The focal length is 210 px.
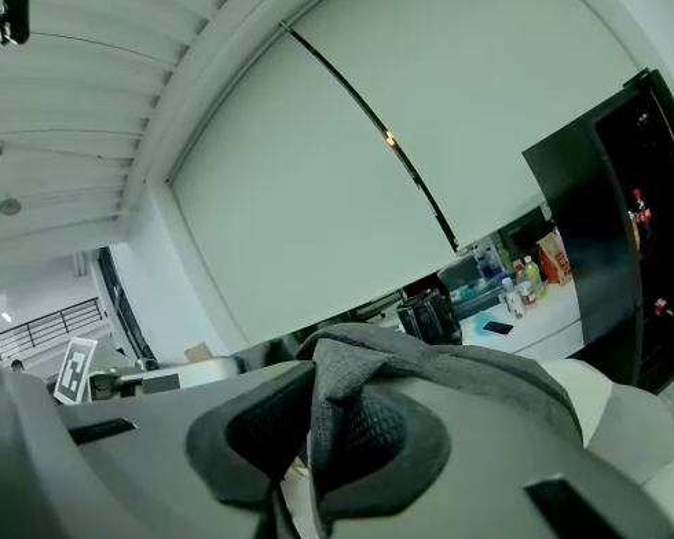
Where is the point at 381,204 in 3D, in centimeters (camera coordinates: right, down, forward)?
(22.5, -32.5, 100.2)

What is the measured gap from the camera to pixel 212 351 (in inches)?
64.20

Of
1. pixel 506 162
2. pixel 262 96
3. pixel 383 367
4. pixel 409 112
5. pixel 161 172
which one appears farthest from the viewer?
pixel 161 172

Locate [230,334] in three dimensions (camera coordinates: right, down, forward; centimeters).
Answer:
(-88.8, 55.9, 159.2)

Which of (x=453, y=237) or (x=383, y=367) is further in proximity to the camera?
(x=453, y=237)

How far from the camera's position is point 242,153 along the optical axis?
1218 millimetres

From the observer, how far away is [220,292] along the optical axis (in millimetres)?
1657

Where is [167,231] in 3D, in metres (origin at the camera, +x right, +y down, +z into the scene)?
(-1.478, -0.317, 1.475)

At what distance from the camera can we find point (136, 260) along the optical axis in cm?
193.8

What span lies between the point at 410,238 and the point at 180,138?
6.396ft

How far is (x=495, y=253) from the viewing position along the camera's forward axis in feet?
3.83

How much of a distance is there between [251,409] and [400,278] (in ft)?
3.49

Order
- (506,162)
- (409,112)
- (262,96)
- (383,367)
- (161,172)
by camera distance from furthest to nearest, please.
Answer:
1. (161,172)
2. (262,96)
3. (409,112)
4. (506,162)
5. (383,367)

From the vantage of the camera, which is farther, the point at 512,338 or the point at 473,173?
the point at 473,173

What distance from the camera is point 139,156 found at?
1.30 m

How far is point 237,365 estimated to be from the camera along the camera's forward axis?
140mm

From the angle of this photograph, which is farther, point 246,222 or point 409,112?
point 246,222

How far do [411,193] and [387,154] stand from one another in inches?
8.89

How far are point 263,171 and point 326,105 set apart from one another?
1.826ft

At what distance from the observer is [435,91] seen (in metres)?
0.75

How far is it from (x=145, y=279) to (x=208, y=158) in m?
1.74

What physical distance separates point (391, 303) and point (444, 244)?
3.450 ft

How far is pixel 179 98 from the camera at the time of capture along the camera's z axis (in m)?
1.01
